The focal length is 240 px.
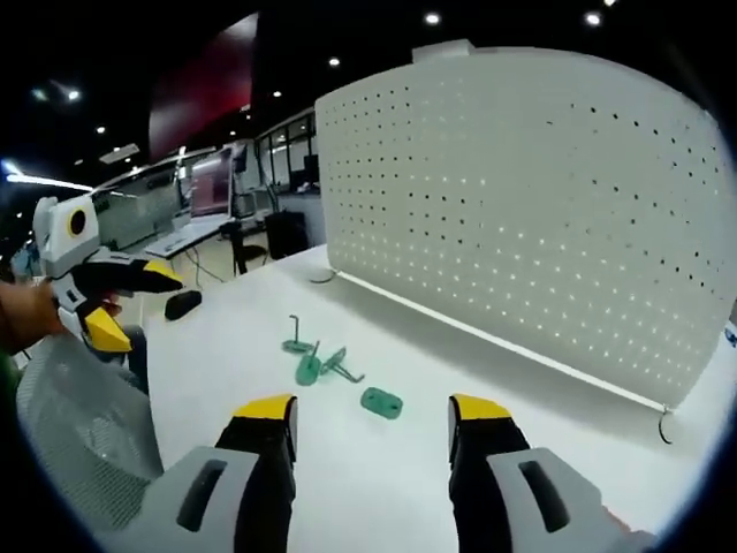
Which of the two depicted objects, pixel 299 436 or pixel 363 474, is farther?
pixel 299 436

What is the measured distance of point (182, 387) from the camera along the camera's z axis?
23.2 cm

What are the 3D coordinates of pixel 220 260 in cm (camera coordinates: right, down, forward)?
(-207.1, -33.1, 285.0)

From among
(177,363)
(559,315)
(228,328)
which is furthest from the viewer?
(228,328)

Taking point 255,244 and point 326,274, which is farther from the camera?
point 255,244

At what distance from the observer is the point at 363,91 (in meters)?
0.29

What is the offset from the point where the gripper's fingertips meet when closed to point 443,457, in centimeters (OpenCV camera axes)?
(5.2, 9.9, 4.2)

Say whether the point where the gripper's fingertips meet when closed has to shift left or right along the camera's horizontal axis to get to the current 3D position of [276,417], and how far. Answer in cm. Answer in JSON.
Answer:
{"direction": "left", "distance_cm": 5.0}

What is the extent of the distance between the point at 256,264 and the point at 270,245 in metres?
0.33

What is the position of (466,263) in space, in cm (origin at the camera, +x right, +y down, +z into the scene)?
(12.0, -2.8, 29.3)

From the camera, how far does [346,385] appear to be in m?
0.26

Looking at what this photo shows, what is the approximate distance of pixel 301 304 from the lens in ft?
1.37

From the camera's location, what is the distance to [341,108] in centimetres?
33.0

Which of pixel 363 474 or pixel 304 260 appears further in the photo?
pixel 304 260

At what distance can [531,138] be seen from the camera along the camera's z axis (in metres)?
0.17

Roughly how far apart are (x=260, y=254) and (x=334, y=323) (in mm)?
3091

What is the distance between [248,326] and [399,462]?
309 millimetres

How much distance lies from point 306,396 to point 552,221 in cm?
32.4

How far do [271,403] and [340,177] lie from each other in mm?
393

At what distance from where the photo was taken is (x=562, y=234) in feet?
0.63

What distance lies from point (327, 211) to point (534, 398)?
462 mm

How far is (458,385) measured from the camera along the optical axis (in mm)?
246

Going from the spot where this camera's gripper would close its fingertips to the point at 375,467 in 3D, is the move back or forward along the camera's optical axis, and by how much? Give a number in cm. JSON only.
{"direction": "forward", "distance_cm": 4.1}

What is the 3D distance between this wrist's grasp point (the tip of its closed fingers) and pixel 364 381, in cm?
14.6

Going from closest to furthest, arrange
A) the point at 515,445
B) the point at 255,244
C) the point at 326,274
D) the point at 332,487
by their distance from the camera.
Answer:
1. the point at 515,445
2. the point at 332,487
3. the point at 326,274
4. the point at 255,244

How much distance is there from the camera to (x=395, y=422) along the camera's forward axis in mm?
211

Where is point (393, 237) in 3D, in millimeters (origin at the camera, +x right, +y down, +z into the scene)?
(32, -72, 368)
